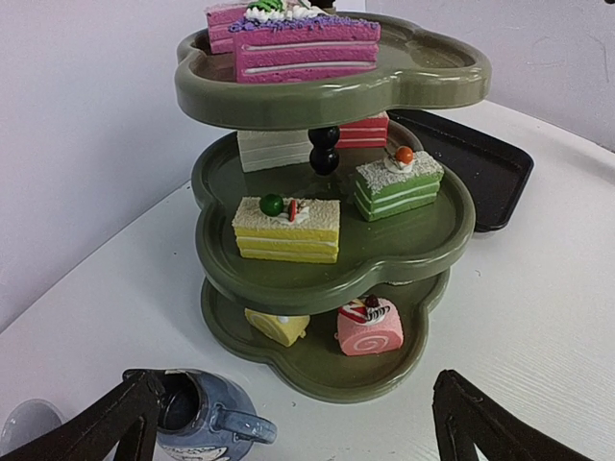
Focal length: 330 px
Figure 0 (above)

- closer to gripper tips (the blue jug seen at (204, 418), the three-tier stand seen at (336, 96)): three-tier stand
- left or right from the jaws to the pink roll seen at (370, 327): right
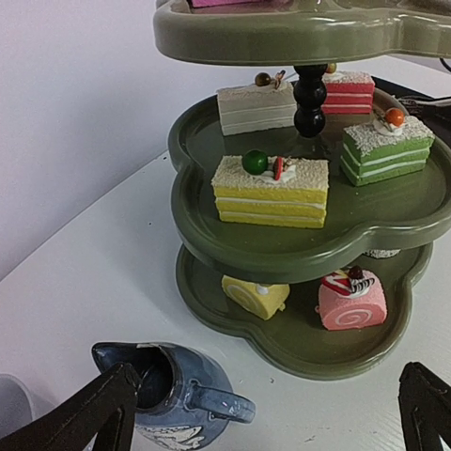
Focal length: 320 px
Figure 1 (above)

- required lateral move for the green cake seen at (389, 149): right
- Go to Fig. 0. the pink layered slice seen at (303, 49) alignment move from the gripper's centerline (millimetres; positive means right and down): (2, -103)
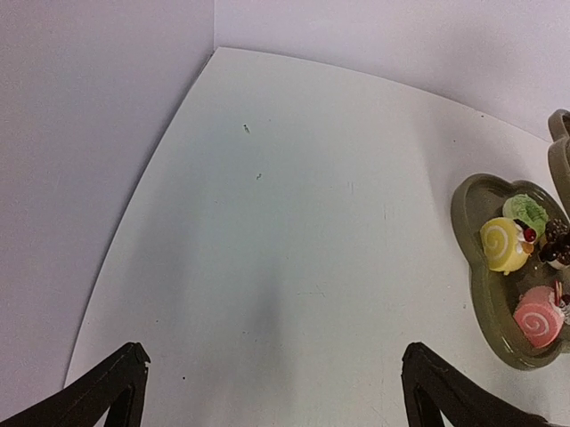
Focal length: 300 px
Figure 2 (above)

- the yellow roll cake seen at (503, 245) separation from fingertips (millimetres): 285
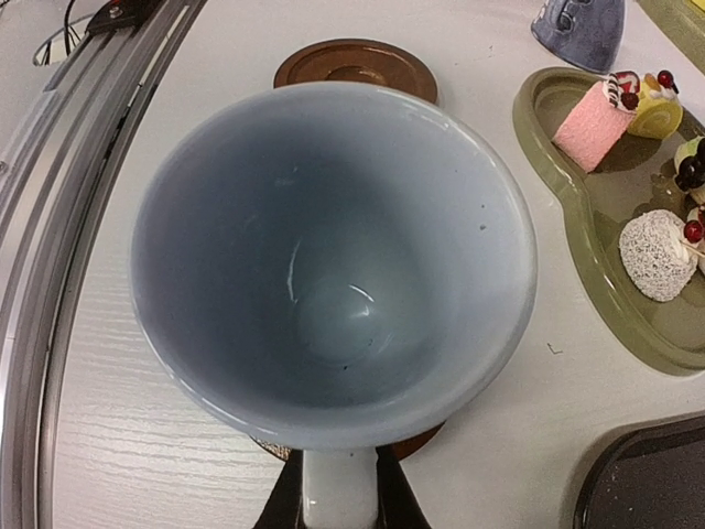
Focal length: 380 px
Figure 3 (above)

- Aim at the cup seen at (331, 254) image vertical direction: up
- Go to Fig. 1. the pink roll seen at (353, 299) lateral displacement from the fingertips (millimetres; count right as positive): 68
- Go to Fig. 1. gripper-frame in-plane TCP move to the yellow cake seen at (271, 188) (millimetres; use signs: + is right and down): (1, -29)
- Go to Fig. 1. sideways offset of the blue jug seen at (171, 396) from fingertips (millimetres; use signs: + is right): -63
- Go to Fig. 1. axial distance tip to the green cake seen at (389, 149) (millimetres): 137
